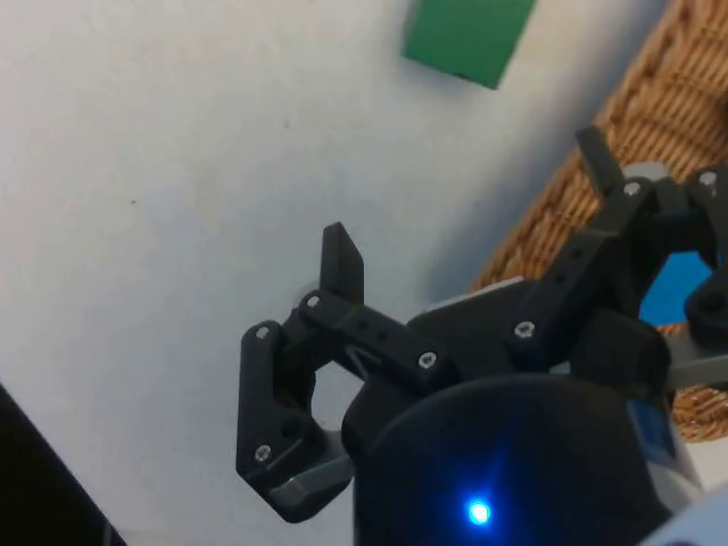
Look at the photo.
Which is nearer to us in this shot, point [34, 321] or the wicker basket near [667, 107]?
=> Closer: the wicker basket near [667, 107]
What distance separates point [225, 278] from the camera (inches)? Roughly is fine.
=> Looks like 18 inches.
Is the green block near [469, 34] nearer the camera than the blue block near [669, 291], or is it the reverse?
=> The green block is nearer.
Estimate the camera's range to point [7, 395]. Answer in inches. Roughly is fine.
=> The camera is 21 inches from point [7, 395].
